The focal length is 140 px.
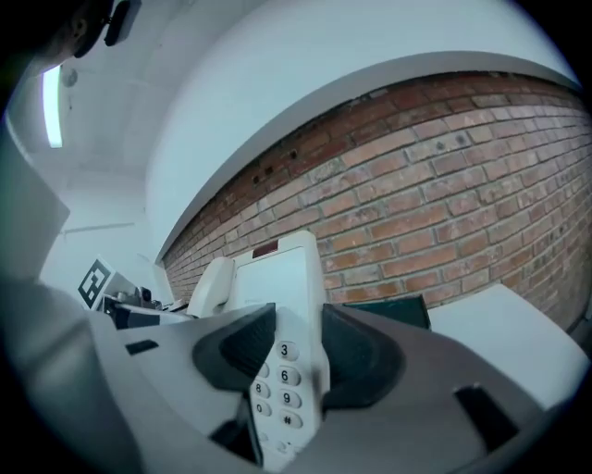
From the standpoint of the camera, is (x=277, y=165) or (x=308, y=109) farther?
(x=277, y=165)

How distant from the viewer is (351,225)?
417 mm

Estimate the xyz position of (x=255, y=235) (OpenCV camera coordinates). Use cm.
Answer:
(-18.9, -0.6, 60.9)

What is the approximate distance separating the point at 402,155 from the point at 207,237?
1.067 m

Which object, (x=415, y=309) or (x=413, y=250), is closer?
(x=415, y=309)

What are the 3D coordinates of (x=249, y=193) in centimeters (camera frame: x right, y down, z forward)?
(-22.2, -20.0, 60.2)

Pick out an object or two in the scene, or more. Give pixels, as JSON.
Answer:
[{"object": "keypad", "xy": [279, 384]}]

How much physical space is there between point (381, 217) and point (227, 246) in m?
0.741

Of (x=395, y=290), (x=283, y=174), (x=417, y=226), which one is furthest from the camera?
(x=283, y=174)

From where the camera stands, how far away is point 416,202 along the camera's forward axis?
0.320 metres

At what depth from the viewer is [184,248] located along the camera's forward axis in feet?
3.539

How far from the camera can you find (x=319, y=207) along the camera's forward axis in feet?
1.507

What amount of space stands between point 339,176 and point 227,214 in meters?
0.589

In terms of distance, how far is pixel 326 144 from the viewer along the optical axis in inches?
16.50

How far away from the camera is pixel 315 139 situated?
0.432m

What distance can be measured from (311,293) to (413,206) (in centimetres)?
40.9

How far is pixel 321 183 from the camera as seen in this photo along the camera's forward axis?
446 mm

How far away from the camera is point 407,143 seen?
1.000 ft
